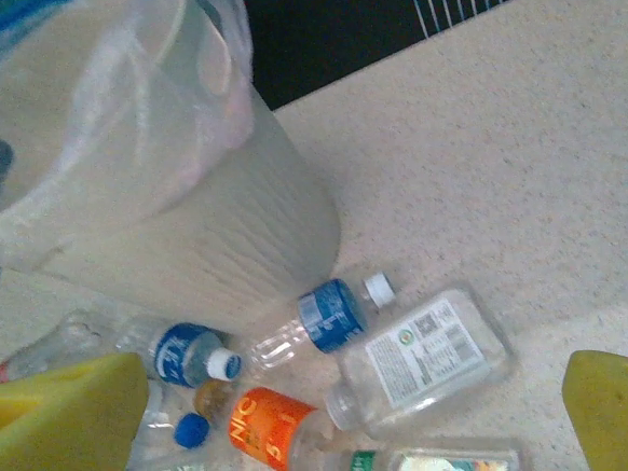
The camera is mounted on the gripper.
[request] Suppose the gripper picks items starting from the bottom of the frame and working up. Which of the orange NFC bottle at x=276, y=428 or the white-labelled bottle at x=445, y=349 does it pick first?
[reply] The orange NFC bottle.
[request] Listing them right to left as the camera sees them, which should I name first, the orange NFC bottle at x=276, y=428 or the white-labelled bottle at x=445, y=349?
[reply] The white-labelled bottle.
[request] If the arm must approach the orange NFC bottle at x=276, y=428 from the side without crossing over the white-labelled bottle at x=445, y=349 in the image, should it come from the left or right?
[reply] Left.
[request] Printing this photo line by line beginning at the top, would the orange NFC bottle at x=276, y=428 start printing earlier than the white-labelled bottle at x=445, y=349?
[reply] No.
